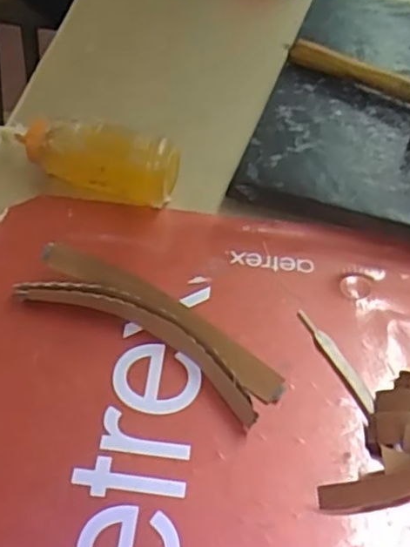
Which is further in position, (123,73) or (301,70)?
(123,73)

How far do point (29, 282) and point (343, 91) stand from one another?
31.8 centimetres

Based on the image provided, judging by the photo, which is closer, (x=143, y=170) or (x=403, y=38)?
(x=143, y=170)

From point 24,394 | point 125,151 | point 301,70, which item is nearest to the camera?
point 24,394

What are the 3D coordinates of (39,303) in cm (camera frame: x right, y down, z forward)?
(-11.2, 2.1, 44.0)

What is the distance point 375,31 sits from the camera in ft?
2.184

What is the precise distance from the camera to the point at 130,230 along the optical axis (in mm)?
494

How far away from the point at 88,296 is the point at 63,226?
76 millimetres

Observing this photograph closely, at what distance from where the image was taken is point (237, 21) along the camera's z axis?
0.707 metres

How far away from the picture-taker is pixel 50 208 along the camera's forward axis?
50.5 cm

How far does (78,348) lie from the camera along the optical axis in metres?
0.422

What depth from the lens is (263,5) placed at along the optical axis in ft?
2.360

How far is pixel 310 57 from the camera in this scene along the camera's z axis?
0.588 m

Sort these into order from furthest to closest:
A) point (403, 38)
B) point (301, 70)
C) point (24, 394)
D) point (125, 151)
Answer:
point (403, 38)
point (301, 70)
point (125, 151)
point (24, 394)

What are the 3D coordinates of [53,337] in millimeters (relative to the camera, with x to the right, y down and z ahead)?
(-100, 43, 428)

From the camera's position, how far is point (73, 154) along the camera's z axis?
0.499 meters

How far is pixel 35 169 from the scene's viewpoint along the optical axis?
20.45 inches

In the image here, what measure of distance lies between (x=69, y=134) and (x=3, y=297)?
5.31 inches

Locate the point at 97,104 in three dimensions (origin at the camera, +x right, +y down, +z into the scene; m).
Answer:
(-0.112, -0.174, 0.695)

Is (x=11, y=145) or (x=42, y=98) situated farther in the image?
(x=42, y=98)

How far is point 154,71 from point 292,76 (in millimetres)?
159

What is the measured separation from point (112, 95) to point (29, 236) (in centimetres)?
26.2

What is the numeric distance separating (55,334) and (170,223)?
5.06 inches
